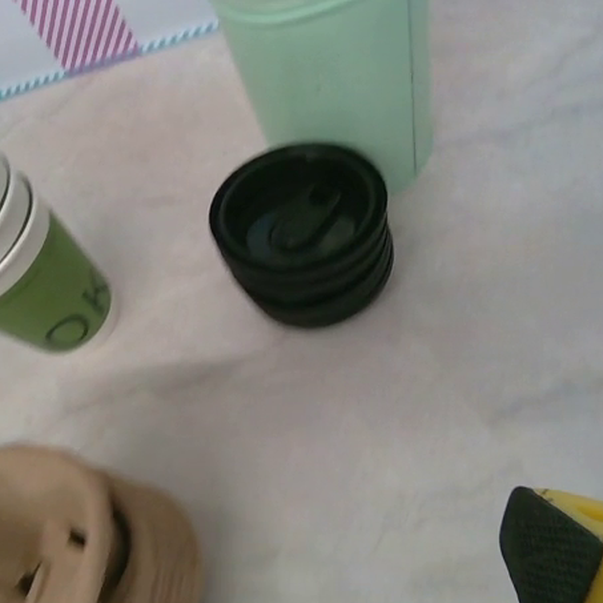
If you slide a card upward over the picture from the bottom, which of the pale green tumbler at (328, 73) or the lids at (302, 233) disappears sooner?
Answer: The lids
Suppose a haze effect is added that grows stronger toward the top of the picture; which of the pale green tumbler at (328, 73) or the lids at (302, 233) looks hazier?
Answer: The pale green tumbler
